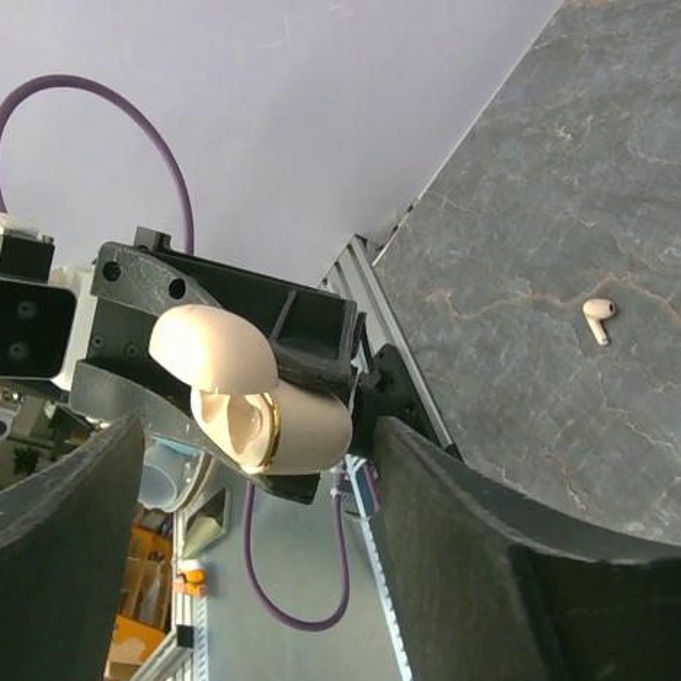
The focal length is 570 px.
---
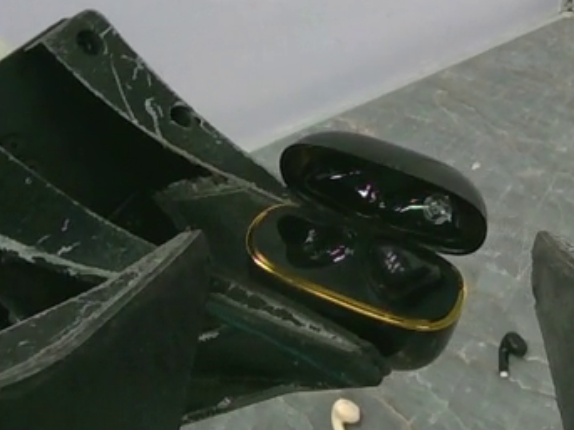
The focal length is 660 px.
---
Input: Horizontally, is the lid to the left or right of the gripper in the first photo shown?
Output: Left.
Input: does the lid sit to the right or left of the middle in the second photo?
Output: Right.
